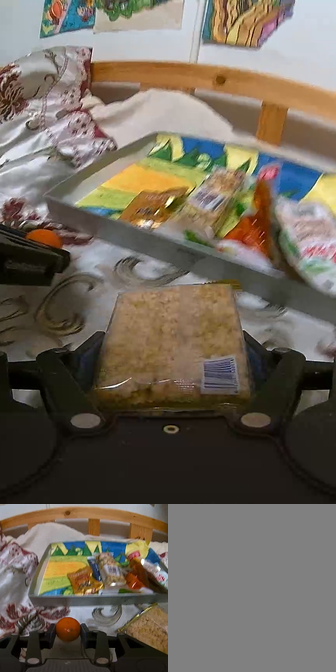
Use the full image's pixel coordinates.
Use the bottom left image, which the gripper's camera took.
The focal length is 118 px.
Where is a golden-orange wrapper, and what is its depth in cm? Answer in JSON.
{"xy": [81, 580], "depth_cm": 25.7}
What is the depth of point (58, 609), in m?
0.223
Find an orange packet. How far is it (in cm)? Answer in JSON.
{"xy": [134, 581], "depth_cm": 21.2}
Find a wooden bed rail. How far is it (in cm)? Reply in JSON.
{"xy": [83, 513], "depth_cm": 37.7}
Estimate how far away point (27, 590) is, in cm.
26.9
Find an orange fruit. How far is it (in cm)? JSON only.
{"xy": [68, 631], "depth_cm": 13.6}
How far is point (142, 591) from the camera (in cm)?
18.5
